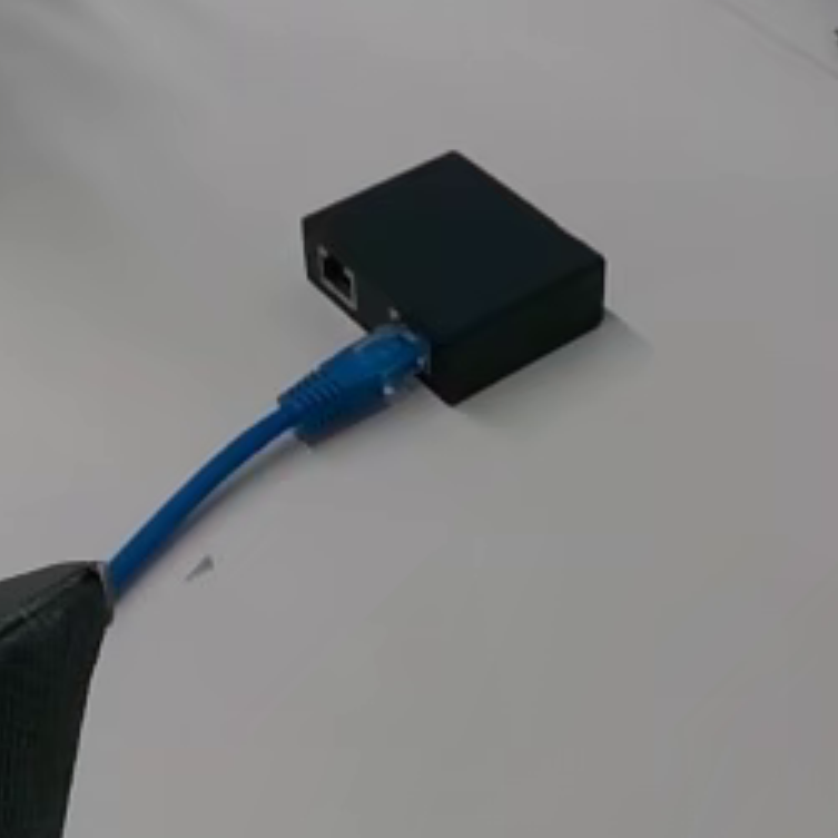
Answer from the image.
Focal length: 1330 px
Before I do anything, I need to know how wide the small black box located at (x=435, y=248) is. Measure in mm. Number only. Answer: 55
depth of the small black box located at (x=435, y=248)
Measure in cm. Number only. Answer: 28.8
